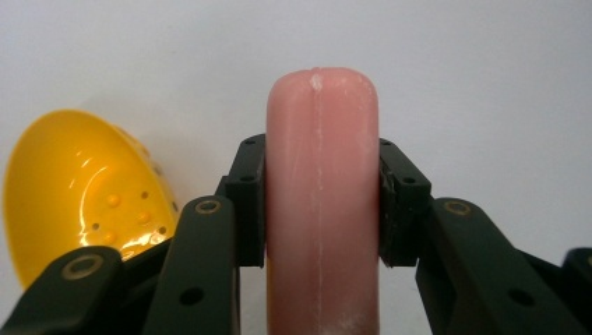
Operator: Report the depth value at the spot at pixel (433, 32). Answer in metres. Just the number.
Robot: 0.238
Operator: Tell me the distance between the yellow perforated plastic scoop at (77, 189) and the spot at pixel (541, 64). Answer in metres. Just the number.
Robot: 0.336
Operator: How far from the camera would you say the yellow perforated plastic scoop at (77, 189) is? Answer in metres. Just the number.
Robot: 0.170
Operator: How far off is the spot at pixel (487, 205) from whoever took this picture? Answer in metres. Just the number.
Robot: 0.209
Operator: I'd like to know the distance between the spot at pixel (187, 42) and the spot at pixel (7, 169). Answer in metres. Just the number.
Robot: 0.138
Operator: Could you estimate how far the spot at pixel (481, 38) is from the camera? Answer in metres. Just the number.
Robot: 0.239
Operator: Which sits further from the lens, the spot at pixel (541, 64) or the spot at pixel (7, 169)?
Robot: spot at pixel (541, 64)
